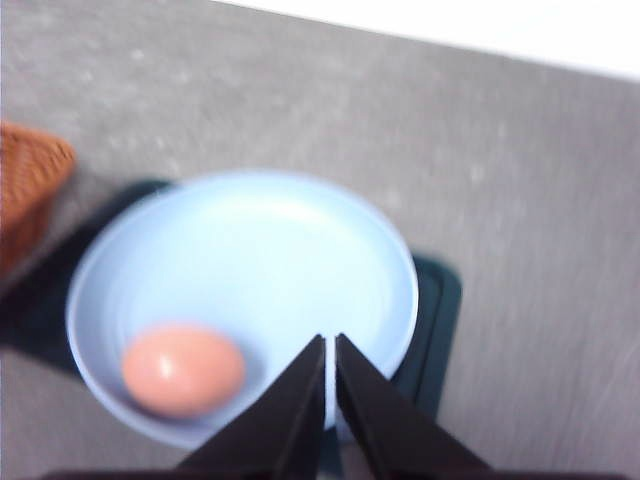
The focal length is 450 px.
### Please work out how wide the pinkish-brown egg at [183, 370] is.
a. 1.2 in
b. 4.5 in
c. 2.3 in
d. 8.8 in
c

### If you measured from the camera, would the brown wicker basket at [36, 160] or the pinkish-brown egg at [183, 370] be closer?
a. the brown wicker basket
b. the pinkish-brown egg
b

